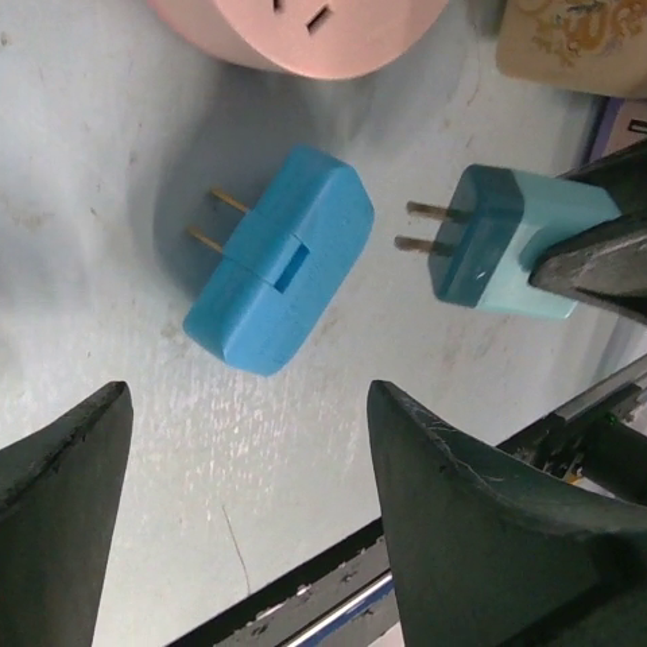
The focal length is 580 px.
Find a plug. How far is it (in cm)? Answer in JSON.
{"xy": [514, 212], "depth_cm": 16.3}
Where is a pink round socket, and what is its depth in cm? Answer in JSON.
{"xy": [320, 39], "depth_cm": 13.2}
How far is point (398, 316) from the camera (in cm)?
26.1
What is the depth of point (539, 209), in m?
0.163
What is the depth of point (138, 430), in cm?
19.1
